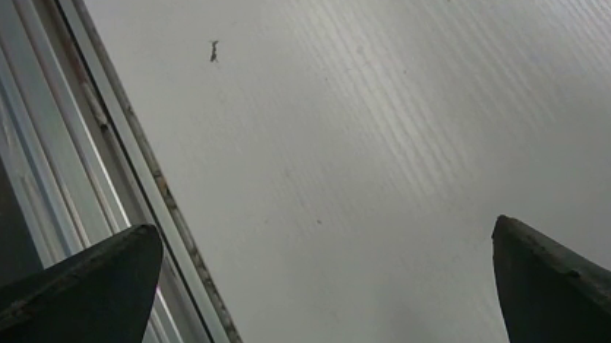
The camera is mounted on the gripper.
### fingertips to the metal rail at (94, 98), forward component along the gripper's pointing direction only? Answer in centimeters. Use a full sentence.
Measured along the approach axis, the fingertips are short of the metal rail at (94, 98) by 19.4 centimeters.

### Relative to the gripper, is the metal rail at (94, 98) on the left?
yep

